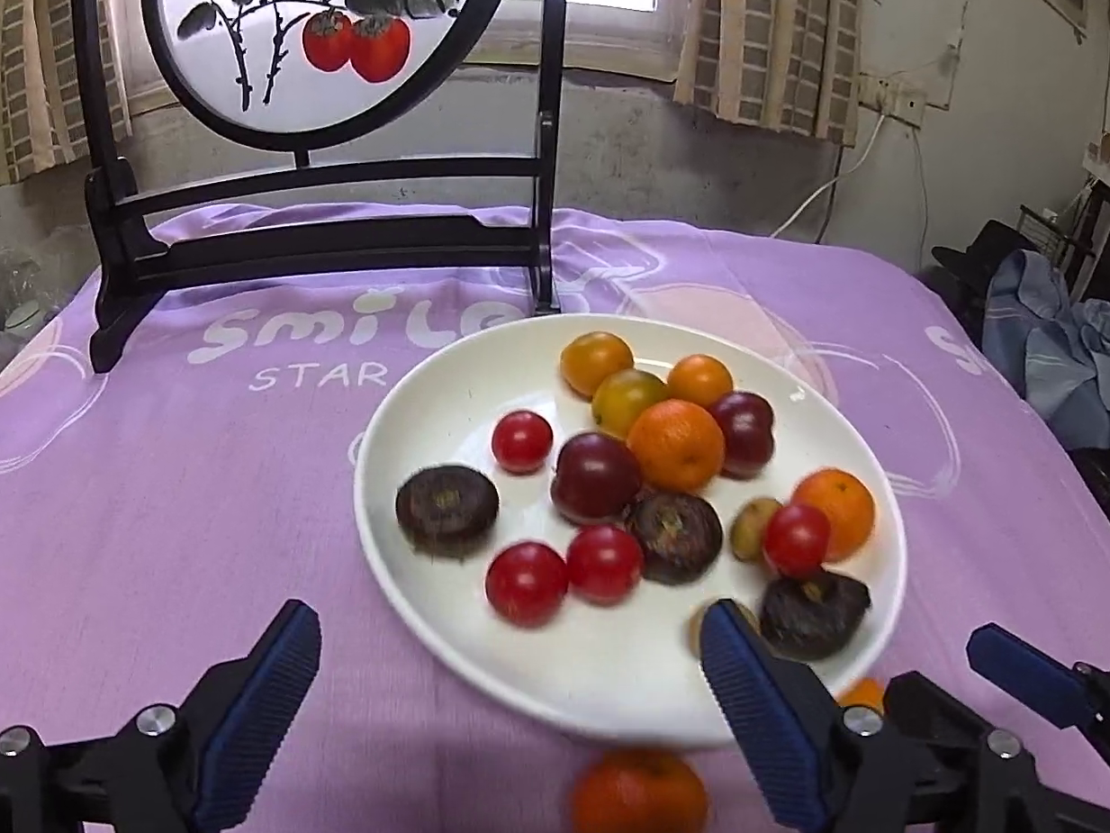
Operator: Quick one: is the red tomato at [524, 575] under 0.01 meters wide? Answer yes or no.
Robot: No.
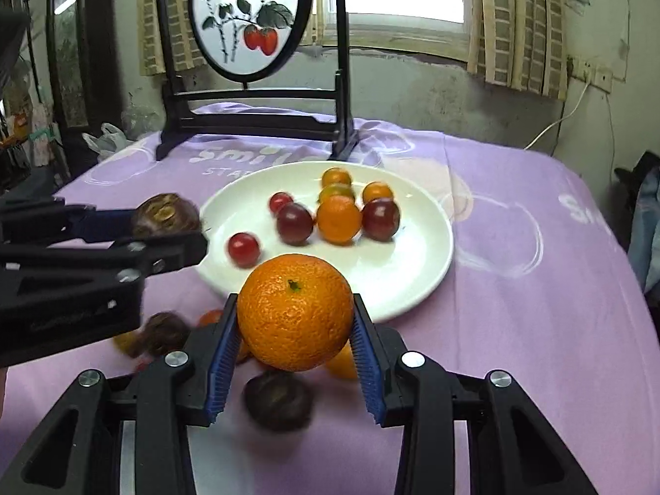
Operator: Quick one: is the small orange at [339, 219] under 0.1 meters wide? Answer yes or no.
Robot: Yes.
